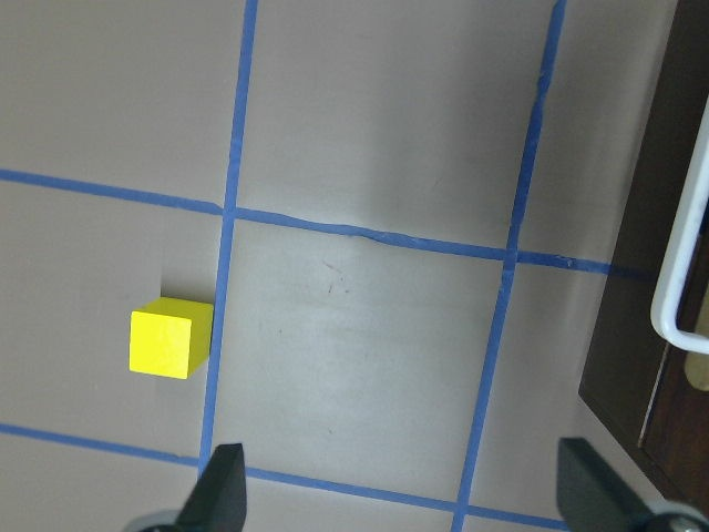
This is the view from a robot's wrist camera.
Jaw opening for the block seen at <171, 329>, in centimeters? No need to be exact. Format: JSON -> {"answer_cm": 7}
